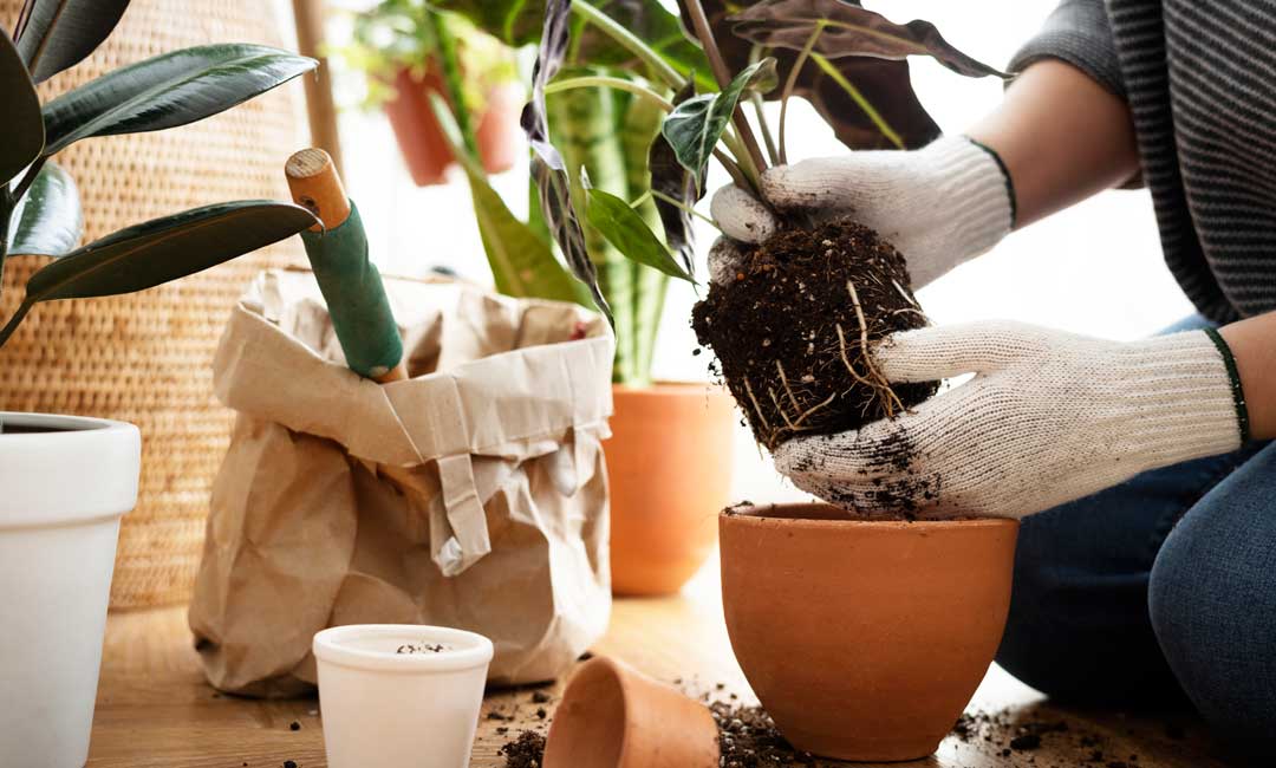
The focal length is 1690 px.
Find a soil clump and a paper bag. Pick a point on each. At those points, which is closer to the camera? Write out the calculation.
Soil clump: pixel (812, 332), depth ≈ 81.6 cm
Paper bag: pixel (409, 485), depth ≈ 92.2 cm
Comparison: 81.6 < 92.2
Closer: soil clump
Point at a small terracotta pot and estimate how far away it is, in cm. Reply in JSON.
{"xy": [863, 622], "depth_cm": 80.2}
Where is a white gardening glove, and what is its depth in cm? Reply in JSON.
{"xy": [1027, 421], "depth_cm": 79.7}
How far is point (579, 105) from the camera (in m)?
1.217
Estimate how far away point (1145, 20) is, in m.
0.934
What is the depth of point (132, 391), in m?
1.097
